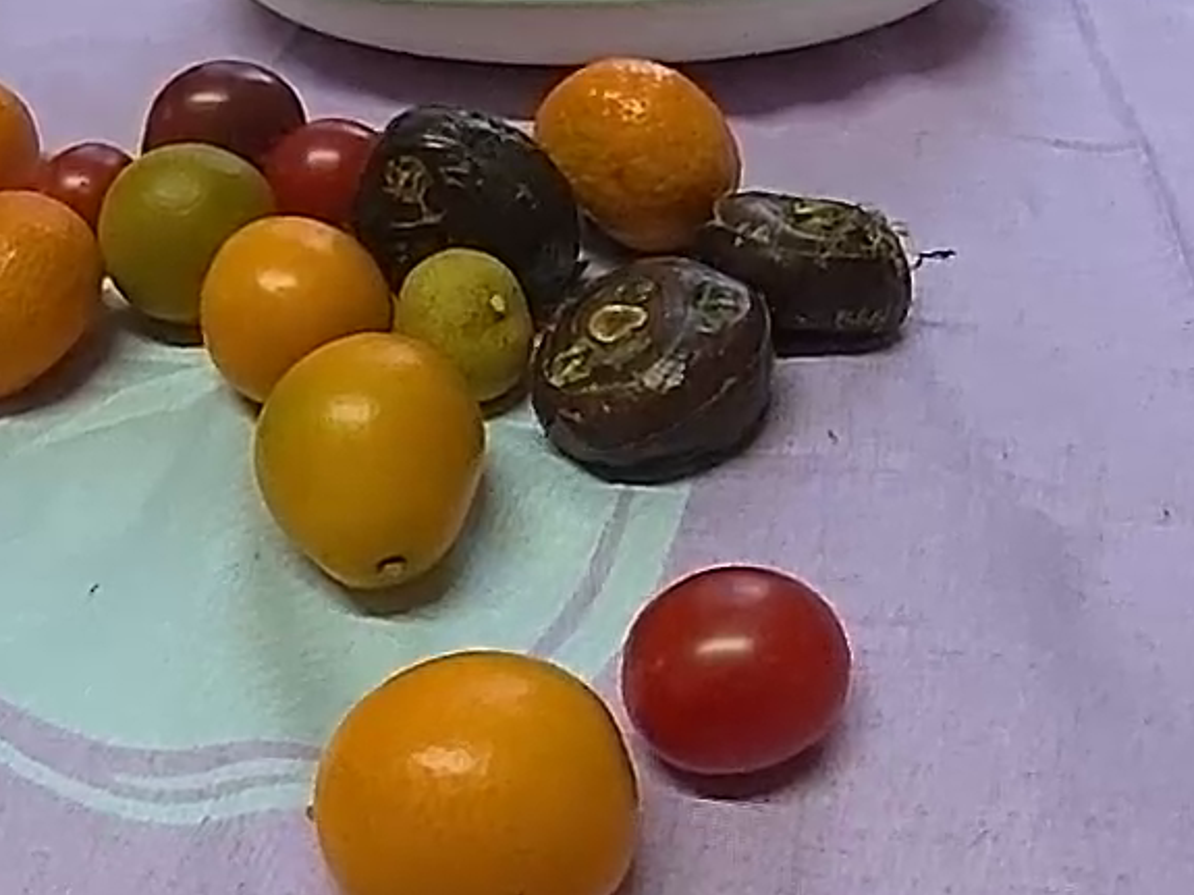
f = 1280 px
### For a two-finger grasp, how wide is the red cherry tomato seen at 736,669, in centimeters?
I'd estimate 3.1cm.

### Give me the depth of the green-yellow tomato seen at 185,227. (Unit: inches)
Estimated at 9.6in.

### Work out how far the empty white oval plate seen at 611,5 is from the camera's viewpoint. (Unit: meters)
I'd say 0.279m.

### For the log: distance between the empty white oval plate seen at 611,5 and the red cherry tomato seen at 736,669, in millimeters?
About 187mm, straight-line.

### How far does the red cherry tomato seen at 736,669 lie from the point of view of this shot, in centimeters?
Estimated at 16.5cm.

